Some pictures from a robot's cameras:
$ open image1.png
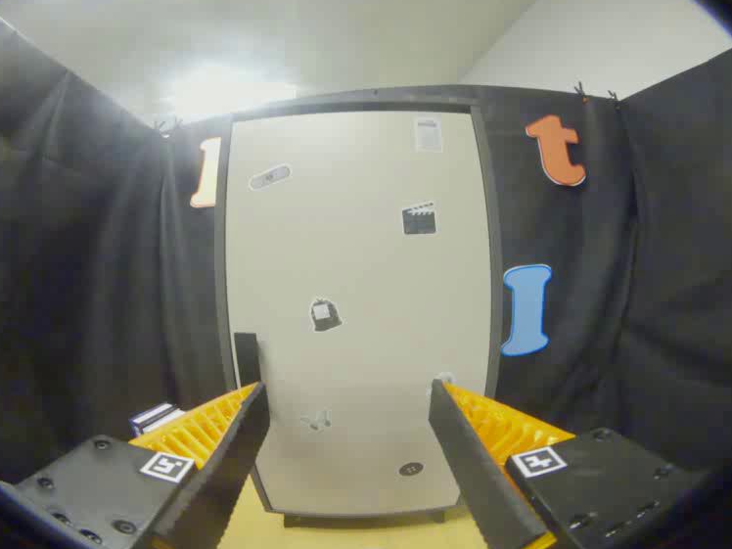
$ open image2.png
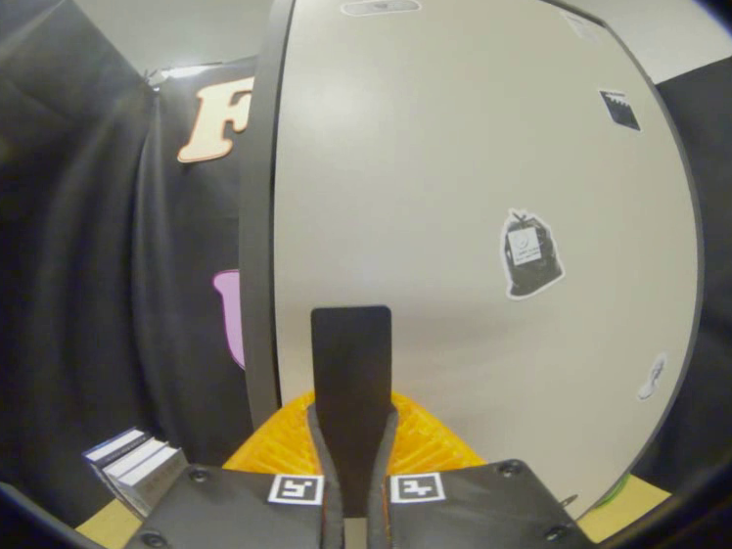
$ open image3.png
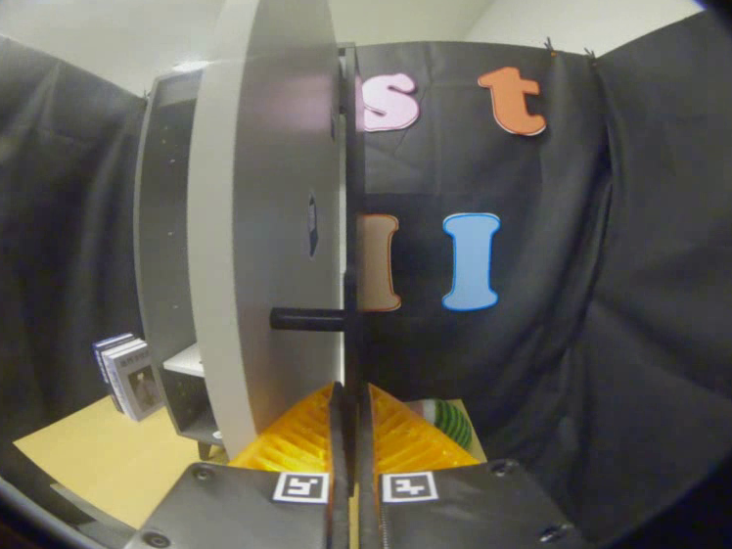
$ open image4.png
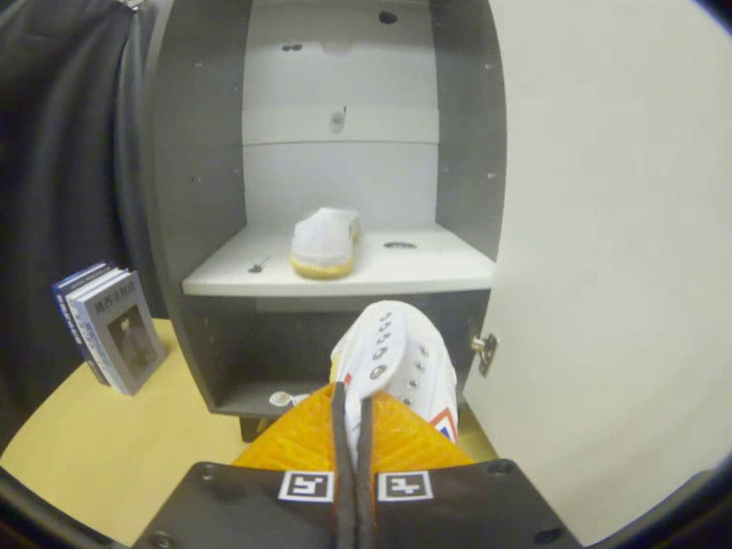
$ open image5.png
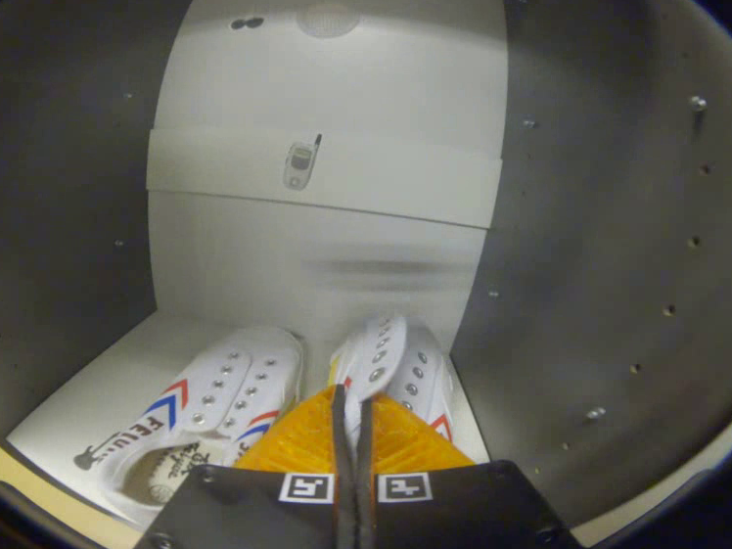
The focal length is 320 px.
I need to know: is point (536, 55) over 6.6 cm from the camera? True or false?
True.

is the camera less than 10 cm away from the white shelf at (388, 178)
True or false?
False.

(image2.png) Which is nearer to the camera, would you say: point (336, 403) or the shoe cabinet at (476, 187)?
point (336, 403)

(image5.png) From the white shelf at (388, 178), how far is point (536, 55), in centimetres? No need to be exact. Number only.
18

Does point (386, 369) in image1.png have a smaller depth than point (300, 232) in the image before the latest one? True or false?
False.

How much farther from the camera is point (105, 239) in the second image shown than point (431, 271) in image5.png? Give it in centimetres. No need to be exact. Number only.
29

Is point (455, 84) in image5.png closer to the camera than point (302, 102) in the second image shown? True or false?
False.

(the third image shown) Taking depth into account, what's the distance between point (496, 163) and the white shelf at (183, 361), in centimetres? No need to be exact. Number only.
94

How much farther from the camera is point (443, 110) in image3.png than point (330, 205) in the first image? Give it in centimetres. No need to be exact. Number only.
39

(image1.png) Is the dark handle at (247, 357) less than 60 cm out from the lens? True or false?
True.

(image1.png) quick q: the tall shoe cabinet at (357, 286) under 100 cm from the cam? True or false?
True.

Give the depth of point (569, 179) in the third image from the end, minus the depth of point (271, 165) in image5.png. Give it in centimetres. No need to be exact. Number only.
49

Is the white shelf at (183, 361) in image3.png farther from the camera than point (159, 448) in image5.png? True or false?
True.

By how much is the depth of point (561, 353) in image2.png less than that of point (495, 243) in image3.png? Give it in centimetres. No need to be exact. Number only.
68

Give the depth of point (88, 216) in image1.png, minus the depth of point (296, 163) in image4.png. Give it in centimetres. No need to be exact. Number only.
19

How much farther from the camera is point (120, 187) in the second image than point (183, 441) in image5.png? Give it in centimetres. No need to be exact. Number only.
49

